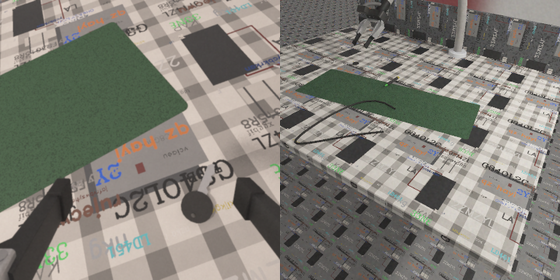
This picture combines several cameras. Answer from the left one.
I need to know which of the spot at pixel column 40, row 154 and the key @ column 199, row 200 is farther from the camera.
The spot at pixel column 40, row 154 is farther.
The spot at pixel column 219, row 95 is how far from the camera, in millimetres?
Estimated at 248 millimetres.
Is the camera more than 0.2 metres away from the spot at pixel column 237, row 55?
yes
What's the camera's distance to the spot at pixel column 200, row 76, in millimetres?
265 millimetres from the camera.
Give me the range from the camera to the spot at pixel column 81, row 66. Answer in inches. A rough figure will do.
Roughly 12 inches from the viewpoint.
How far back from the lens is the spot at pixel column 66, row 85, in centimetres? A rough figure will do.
It's about 29 centimetres away.
